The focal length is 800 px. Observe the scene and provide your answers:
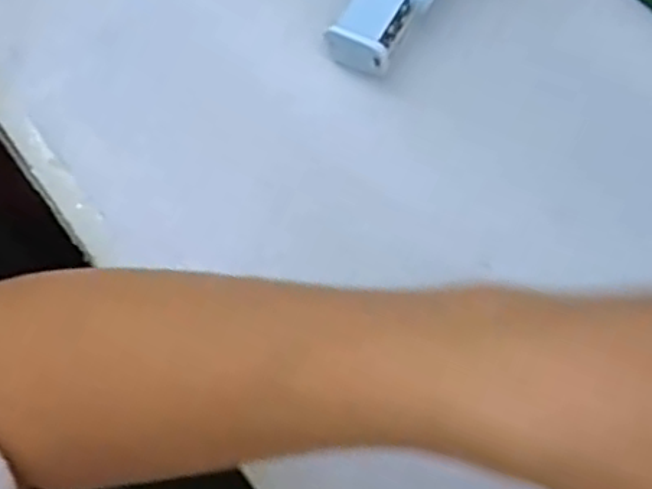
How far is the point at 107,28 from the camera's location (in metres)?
0.47

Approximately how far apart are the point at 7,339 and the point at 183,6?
0.899 feet

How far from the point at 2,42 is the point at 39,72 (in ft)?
0.12

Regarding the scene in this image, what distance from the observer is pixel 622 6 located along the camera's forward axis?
0.48 meters

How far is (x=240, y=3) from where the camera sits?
0.49 meters

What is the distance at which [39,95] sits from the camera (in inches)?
17.57

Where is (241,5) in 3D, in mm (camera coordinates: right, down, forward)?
(-52, -148, 485)

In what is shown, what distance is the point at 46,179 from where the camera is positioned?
42.3 centimetres

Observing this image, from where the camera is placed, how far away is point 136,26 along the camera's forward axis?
46.8 cm

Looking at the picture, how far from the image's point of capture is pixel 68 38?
463mm

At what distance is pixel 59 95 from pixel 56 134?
0.03 meters

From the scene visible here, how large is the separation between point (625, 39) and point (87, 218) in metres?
0.32

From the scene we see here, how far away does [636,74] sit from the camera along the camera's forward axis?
18.46 inches

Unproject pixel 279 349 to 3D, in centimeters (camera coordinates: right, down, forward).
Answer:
(-1.3, 2.8, 21.6)

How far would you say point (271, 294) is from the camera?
9.32 inches

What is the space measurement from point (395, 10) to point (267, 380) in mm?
288

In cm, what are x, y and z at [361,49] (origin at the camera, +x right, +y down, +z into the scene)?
(2.0, -11.0, 44.8)

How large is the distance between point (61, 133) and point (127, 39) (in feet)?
0.24
